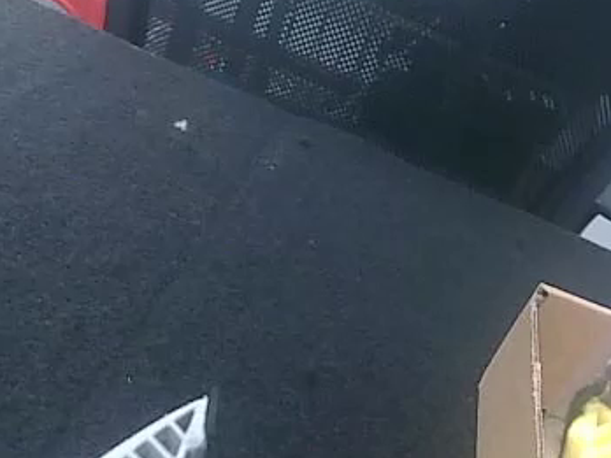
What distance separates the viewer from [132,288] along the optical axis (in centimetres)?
27.9

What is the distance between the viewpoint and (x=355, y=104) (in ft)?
1.927

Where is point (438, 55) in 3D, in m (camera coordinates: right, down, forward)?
(0.089, -0.117, 0.546)

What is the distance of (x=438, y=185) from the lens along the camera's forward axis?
407 mm

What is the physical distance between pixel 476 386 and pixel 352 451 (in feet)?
0.222

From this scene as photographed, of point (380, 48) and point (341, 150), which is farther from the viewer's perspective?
point (380, 48)

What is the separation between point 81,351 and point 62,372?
0.011 m

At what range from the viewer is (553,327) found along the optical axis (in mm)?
272

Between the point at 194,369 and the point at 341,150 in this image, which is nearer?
the point at 194,369

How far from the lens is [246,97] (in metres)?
0.411

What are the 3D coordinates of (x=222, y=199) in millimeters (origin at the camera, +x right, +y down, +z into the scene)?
(-35, -13, 338)

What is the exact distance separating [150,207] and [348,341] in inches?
3.74

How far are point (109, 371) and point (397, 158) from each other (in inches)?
8.48

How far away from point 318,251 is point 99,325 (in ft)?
0.343

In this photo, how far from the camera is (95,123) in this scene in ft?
1.142

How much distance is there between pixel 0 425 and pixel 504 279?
0.228m

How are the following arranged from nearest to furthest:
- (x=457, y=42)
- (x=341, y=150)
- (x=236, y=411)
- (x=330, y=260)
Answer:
(x=236, y=411) < (x=330, y=260) < (x=341, y=150) < (x=457, y=42)

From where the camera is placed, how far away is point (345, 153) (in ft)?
1.316

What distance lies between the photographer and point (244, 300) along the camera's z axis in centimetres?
29.3

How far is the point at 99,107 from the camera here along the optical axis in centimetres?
35.8

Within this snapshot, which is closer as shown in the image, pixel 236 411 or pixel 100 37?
pixel 236 411

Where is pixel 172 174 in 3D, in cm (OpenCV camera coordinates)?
(-5.6, -2.3, 33.8)

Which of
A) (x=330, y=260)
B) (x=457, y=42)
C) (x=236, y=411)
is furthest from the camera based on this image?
(x=457, y=42)
